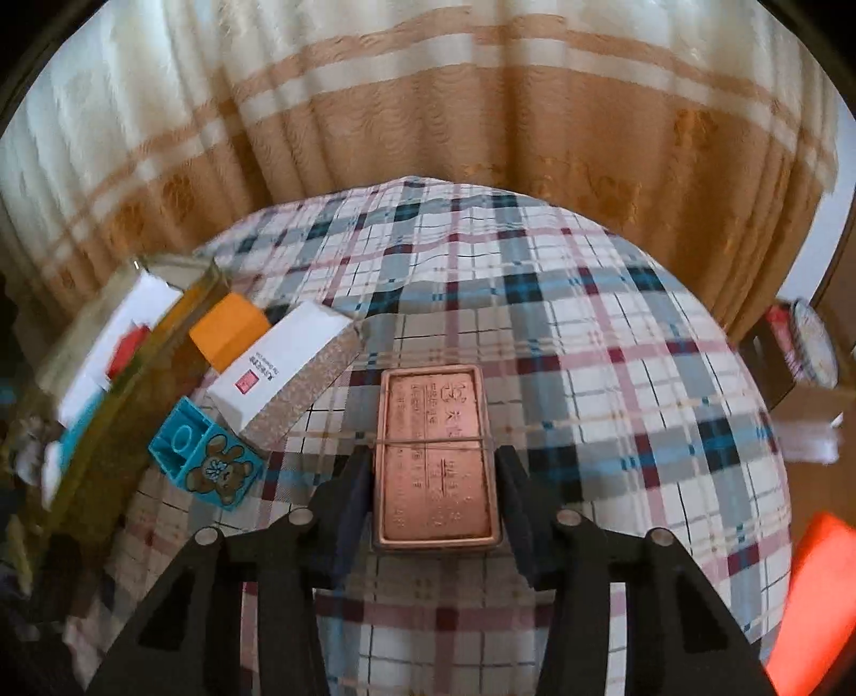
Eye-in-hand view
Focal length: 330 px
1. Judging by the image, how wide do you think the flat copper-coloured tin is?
About 4.1 cm.
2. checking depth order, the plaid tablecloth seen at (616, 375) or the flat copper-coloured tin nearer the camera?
The flat copper-coloured tin.
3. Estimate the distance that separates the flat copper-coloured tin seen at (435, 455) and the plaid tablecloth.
About 9.2 cm.
